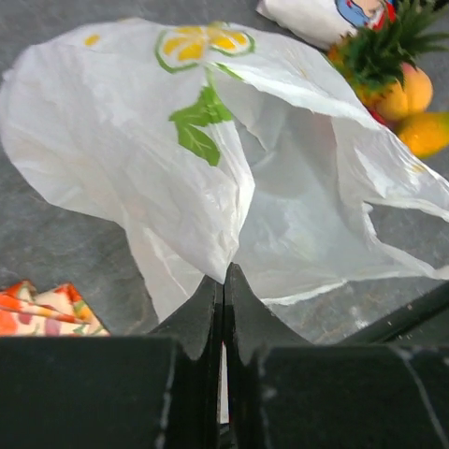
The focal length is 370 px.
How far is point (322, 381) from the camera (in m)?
0.032
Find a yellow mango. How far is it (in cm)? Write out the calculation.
Pixel: (426, 131)
Opposite edges: (421, 113), (444, 147)
Span in the image = sqrt((444 - 421)**2 + (147 - 113)**2) = 41 px
True span ~ 5.8 cm
Distance = focal length * true span / span in the image = 370 * 5.8 / 41 = 52.3 cm
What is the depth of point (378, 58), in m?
0.428
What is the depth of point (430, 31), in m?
0.650
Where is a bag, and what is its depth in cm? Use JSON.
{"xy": [318, 21], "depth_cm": 52.4}
